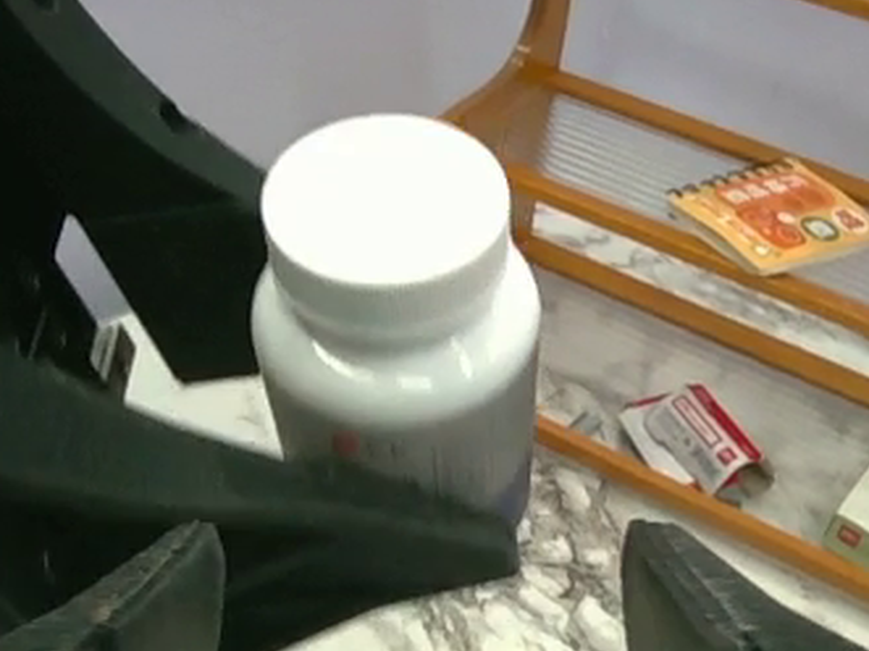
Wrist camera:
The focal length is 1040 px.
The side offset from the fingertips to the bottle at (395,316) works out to 0.4 cm left.
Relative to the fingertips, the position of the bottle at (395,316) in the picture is higher.
